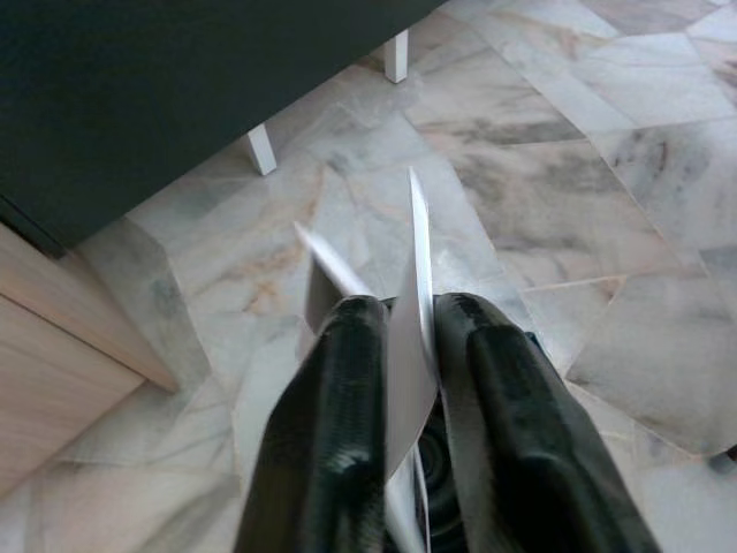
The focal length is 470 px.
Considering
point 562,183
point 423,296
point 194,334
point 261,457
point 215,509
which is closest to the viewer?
point 261,457

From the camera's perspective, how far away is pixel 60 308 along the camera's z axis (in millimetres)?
498

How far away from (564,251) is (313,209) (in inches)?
19.64

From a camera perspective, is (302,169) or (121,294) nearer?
(121,294)

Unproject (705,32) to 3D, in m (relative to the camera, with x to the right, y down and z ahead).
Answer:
(0.860, -0.620, 1.184)

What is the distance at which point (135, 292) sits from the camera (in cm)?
86.2

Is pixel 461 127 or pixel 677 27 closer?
pixel 461 127

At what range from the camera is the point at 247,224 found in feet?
3.039

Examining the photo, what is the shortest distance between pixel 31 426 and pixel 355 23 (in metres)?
0.759

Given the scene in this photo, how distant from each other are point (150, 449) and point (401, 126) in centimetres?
80.1

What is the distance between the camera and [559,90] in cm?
109.3

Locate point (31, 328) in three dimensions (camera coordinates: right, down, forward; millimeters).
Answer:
(-343, 54, 473)

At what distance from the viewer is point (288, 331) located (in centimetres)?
82.3

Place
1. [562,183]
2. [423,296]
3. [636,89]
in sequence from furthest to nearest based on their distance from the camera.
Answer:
[636,89], [562,183], [423,296]

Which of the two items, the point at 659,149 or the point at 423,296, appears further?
the point at 659,149

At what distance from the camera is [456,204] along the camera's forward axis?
945 mm

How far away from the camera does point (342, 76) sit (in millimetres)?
1120

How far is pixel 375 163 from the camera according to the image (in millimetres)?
994

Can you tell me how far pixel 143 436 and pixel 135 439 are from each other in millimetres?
13

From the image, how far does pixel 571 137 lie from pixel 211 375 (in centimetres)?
89.2

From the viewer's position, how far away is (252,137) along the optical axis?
2.918 feet

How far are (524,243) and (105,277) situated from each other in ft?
2.628

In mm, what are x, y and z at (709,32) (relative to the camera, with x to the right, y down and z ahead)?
(870, -619, 1182)
